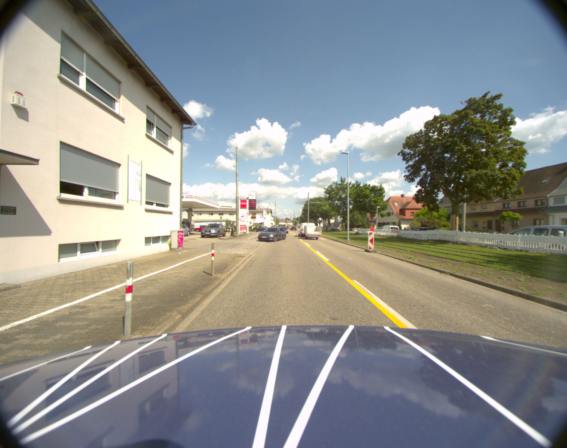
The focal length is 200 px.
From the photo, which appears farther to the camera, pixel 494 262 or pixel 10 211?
pixel 494 262

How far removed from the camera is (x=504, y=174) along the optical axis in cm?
1460

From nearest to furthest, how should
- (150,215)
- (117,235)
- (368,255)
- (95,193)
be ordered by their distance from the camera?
(95,193), (117,235), (150,215), (368,255)

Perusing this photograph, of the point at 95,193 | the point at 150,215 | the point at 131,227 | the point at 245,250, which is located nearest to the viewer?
the point at 95,193

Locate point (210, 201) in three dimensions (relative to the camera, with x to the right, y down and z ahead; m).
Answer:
(-10.67, -3.54, 28.49)

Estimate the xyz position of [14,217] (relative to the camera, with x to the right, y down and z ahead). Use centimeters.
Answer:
(-599, -20, 441)

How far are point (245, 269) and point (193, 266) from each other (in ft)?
6.54

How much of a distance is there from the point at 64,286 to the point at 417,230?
26.8 metres

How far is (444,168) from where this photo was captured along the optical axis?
18.8m

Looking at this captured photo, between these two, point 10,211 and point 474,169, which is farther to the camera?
point 474,169

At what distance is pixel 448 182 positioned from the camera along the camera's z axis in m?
18.1

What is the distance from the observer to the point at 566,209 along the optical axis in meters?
23.2

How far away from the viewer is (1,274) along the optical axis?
4.19 meters

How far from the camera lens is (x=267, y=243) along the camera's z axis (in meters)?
19.2

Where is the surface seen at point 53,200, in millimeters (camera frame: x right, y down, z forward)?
(-5971, -650, 5135)

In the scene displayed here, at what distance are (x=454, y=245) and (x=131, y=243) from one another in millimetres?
21261

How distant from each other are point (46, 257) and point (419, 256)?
47.9 feet

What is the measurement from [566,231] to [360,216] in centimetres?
5502

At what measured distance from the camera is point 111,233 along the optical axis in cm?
689

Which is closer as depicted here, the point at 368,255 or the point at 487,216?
the point at 368,255

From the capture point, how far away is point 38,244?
4.84 m

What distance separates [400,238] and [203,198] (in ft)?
82.2

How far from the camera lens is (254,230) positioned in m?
46.4
